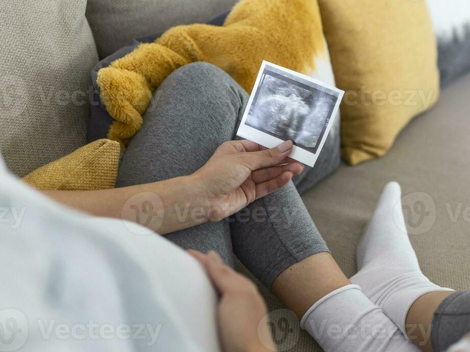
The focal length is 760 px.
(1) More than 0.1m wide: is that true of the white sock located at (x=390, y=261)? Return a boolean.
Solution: false
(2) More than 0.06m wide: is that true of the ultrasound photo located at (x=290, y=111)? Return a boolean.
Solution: true
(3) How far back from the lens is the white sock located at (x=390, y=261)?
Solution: 38.1in
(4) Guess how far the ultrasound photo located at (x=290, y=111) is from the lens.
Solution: 38.0in
